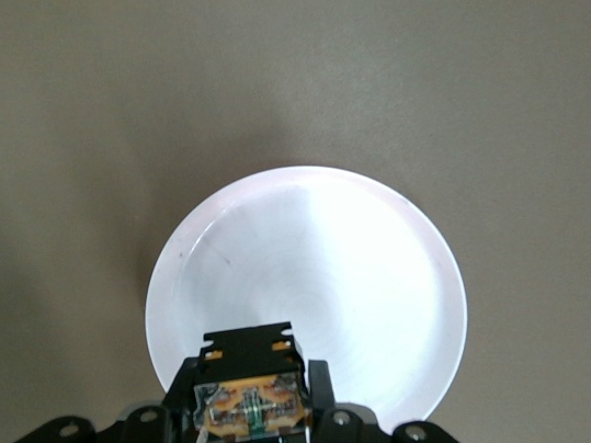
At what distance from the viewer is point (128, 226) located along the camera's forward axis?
0.818 ft

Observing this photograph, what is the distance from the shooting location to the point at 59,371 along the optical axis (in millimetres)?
262

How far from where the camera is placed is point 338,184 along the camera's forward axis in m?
0.24

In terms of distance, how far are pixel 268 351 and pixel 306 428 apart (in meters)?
0.03

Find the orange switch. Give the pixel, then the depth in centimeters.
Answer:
(251, 402), 13.0 centimeters

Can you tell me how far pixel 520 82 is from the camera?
0.24 meters

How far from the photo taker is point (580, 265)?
258 millimetres

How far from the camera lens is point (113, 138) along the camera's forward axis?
0.24 meters

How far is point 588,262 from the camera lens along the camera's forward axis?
25.8 centimetres

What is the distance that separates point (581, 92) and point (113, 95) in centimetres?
26.5

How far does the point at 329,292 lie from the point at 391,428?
0.09 metres

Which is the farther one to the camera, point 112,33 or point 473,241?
point 473,241

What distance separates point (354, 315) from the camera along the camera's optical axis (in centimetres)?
25.6

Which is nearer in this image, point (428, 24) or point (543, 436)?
point (428, 24)

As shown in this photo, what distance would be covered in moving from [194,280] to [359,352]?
0.359 ft

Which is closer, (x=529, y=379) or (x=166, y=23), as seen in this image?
(x=166, y=23)

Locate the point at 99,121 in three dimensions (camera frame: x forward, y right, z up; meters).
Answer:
(0.240, -0.112, 0.057)

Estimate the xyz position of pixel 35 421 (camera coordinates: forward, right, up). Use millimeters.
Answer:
(265, -168, -130)
